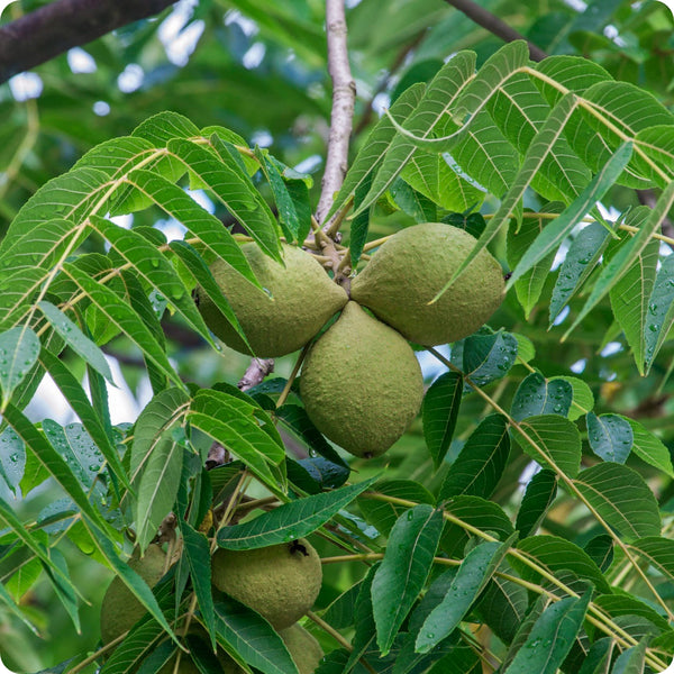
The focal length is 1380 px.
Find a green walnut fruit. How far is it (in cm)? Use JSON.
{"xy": [362, 383], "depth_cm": 57.9}
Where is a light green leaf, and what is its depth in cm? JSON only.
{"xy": [522, 179], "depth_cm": 50.6}
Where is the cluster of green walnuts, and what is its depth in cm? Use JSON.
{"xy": [361, 342], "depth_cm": 58.8}
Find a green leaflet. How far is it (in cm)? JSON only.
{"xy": [290, 519], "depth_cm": 53.2}
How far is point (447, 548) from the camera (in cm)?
58.8
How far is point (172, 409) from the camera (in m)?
0.530
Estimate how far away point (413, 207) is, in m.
0.649
